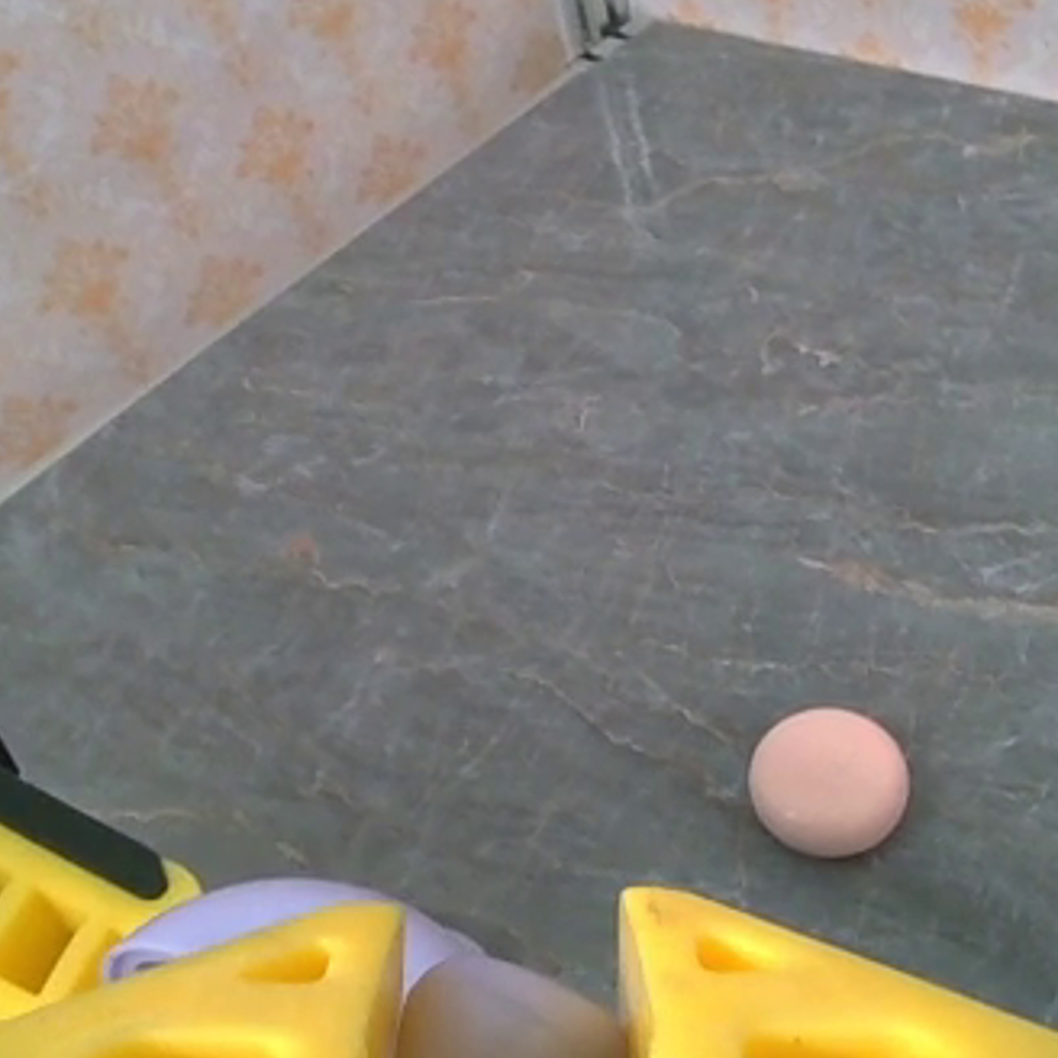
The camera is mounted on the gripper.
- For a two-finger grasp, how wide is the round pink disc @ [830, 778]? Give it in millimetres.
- about 48 mm
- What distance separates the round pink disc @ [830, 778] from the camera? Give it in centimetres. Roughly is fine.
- about 39 cm
